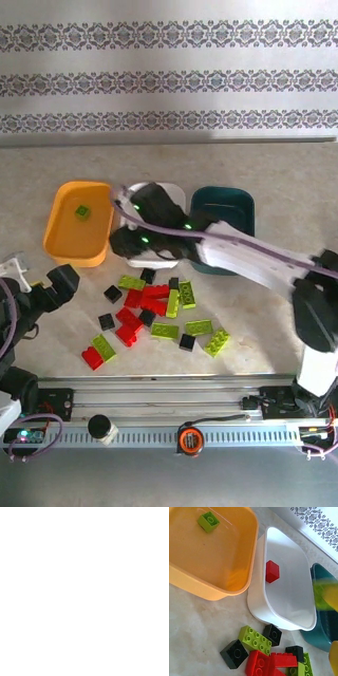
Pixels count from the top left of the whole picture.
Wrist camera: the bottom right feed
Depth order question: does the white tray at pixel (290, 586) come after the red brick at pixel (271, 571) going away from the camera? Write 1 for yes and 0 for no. 1
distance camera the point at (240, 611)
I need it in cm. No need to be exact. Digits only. 33
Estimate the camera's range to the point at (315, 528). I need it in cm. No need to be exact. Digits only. 69
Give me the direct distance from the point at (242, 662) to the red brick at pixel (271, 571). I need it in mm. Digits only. 206
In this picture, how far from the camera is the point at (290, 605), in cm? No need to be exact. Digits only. 43
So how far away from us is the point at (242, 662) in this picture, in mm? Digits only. 284
